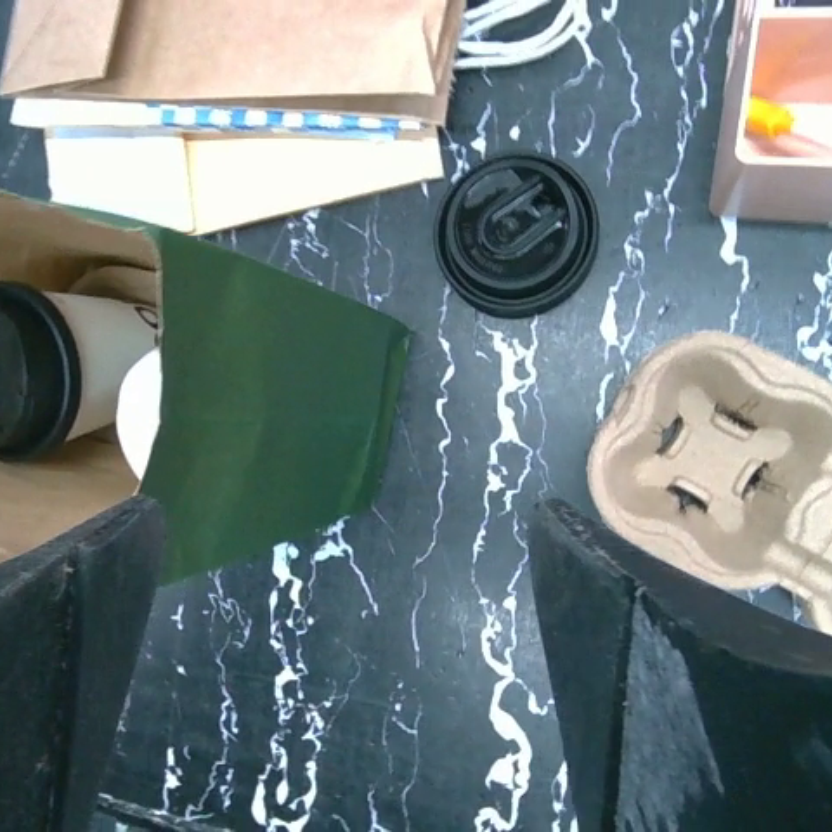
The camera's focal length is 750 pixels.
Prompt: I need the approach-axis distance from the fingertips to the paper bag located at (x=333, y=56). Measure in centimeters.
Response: It's 32.7 cm.

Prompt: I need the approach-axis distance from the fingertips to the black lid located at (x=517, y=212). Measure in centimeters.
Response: It's 26.0 cm.

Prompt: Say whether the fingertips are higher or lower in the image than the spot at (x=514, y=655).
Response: In the image, the fingertips appear higher than the spot at (x=514, y=655).

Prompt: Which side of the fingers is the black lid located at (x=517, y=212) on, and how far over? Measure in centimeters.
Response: 8.5 cm right, roughly.

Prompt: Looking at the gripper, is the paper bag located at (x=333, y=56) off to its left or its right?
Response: Left, judging by the image.

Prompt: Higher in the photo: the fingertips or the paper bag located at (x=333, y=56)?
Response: The paper bag located at (x=333, y=56) is higher in the photo.

